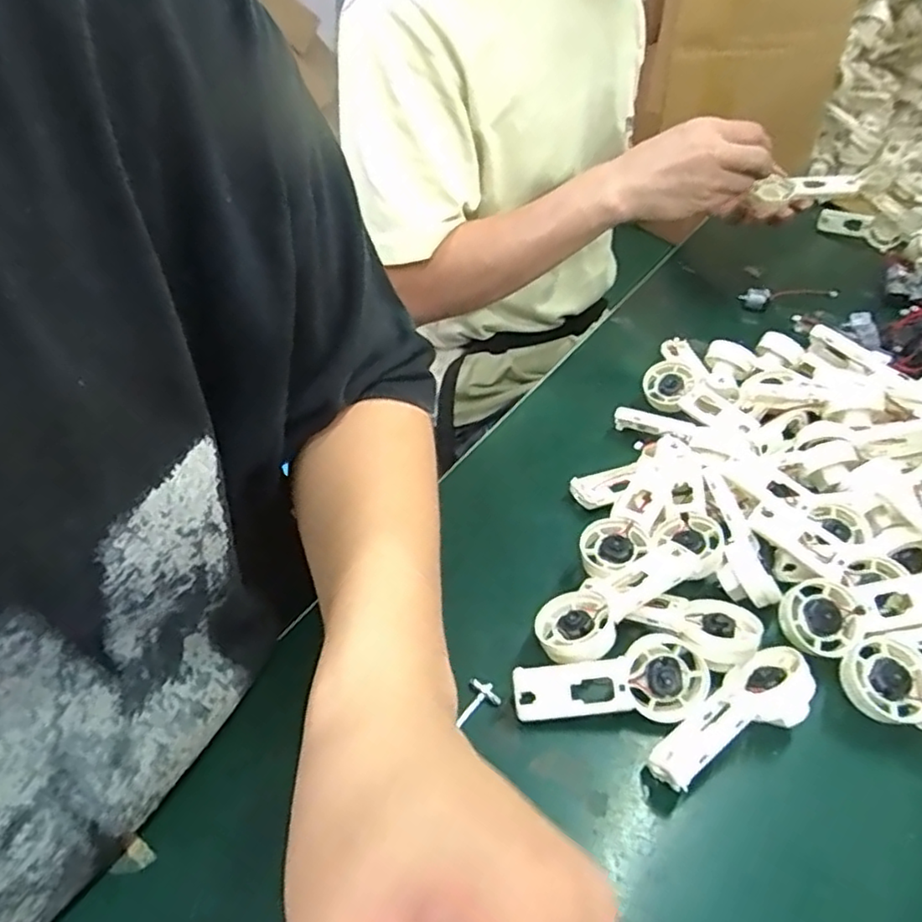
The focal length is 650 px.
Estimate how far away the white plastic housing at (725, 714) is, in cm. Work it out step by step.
Edges: (646, 767), (811, 670)
Real size ≈ 9.0 cm
Apparent size = √((811 - 646)² + (767 - 670)²) = 191 px
Distance from the camera = focal length · real size / apparent size = 650 · 9.0 / 191 = 30.6 cm
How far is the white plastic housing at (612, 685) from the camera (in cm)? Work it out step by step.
Edges: (512, 679), (710, 679)
Real size ≈ 9.5 cm
Apparent size = 710 - 512 = 198 px
Distance from the camera = focal length · real size / apparent size = 650 · 9.5 / 198 = 31.2 cm
